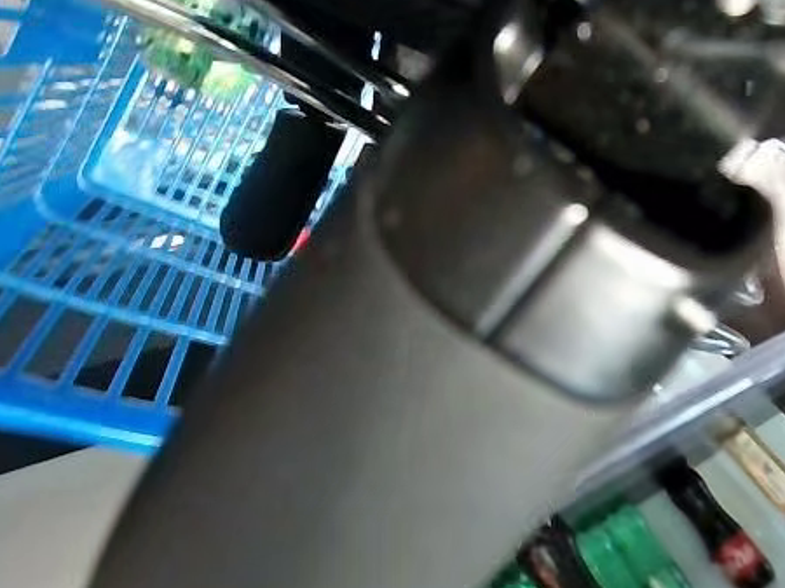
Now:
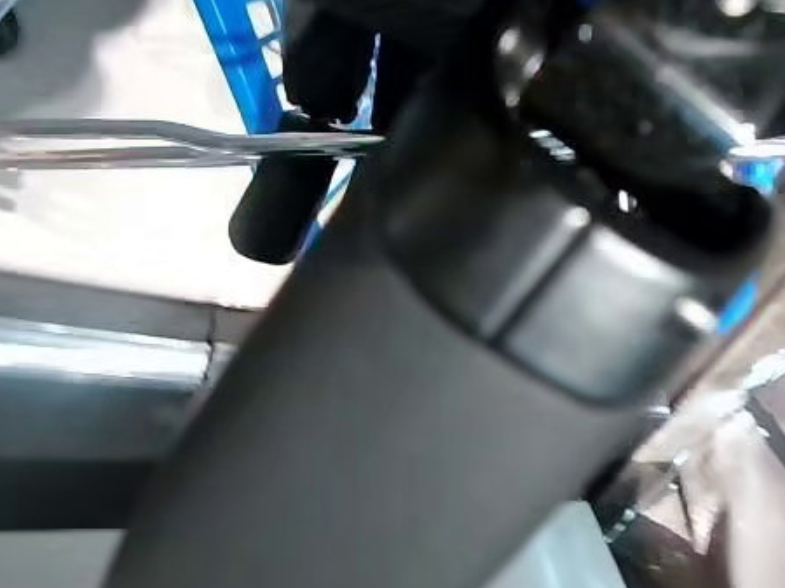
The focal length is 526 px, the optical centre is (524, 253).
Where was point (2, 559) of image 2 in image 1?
[132, 458]
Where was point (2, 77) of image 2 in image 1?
out of view
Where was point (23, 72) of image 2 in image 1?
out of view
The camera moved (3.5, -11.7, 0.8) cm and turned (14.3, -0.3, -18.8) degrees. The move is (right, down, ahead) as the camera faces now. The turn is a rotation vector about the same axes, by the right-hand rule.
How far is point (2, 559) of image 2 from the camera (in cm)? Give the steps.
Same point in image 1: (132, 458)
Lens distortion: too large to triangulate
Estimated depth ≈ 62.2 cm
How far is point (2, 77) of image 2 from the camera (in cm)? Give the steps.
Same point in image 1: out of view, so can't triangulate
Estimated depth ≈ 50.5 cm
